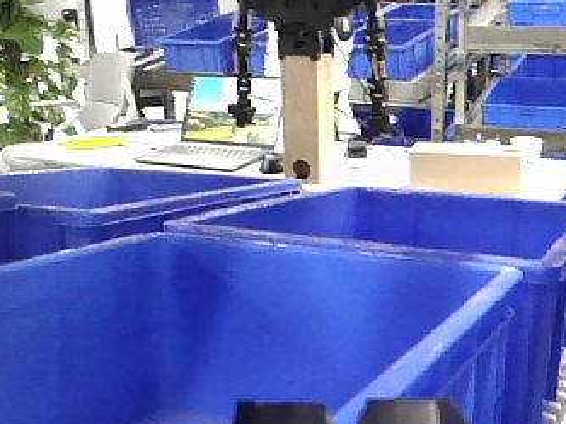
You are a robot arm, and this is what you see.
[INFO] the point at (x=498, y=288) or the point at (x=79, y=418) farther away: point at (x=79, y=418)
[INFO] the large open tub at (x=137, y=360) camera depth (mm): 687
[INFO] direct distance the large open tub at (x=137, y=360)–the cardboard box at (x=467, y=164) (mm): 1095
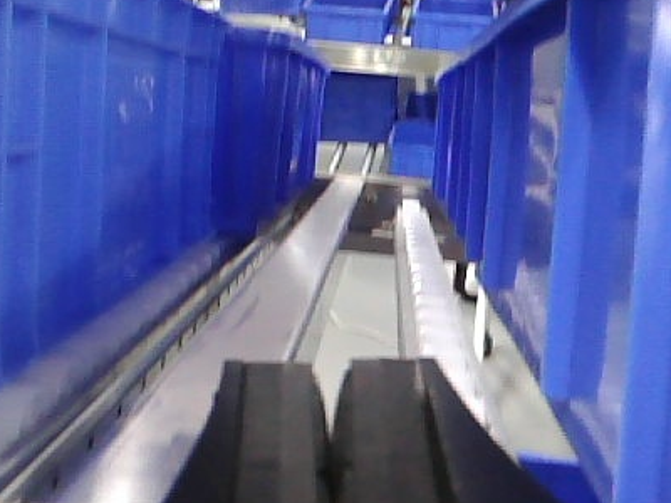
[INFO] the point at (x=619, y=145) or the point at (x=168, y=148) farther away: point at (x=168, y=148)
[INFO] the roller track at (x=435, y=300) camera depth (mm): 476
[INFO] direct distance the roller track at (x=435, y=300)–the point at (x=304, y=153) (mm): 462
